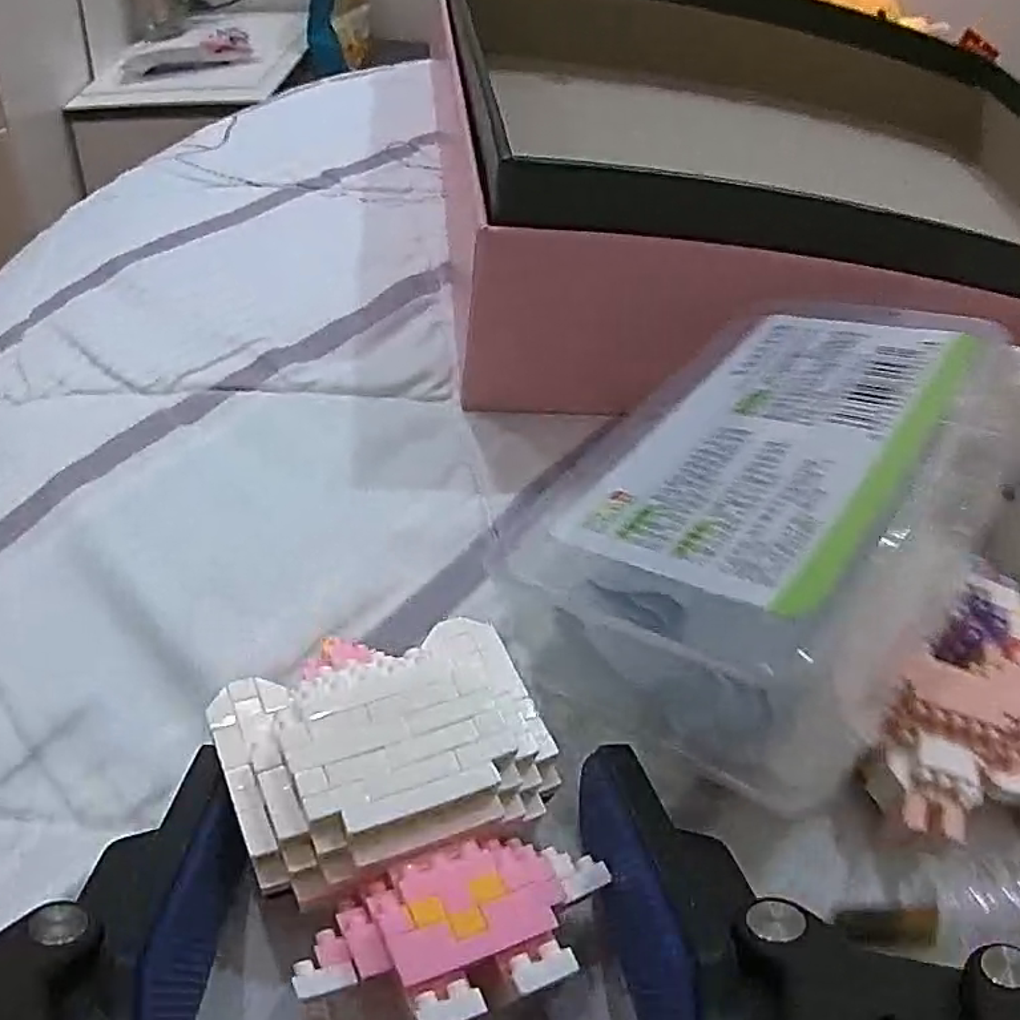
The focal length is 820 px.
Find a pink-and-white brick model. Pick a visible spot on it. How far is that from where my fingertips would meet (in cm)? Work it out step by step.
Where the fingertips would meet: at (405, 768), depth ≈ 13.1 cm
Pink-and-white brick model: at (386, 786), depth ≈ 9.8 cm
Ahead = object depth - fingertip depth = 9.8 - 13.1 = -3.3 cm
Right of the fingertips ≈ -0.2 cm
Down from the fingertips ≈ -0.6 cm
Total distance = √(ahead² + right² + down²) = √((-3.3)² + (-0.2)² + (-0.6)²) = 3.4 cm
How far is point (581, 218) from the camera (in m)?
0.141
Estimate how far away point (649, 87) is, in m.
0.300
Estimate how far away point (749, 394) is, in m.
0.122
